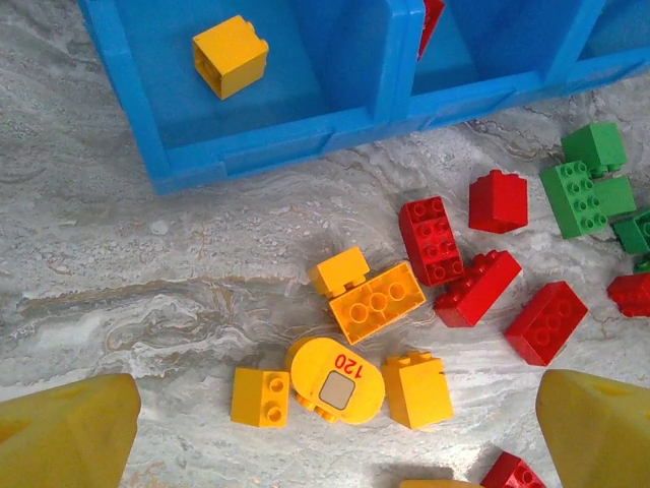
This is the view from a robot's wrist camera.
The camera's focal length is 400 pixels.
Query: In a per-half count of items, which half's total, left or right, does the red lego near (549, 319) not add to?
Result: left
Query: If this photo were flipped horizontally, which side would the red lego near (549, 319) be on, right or left?
Result: left
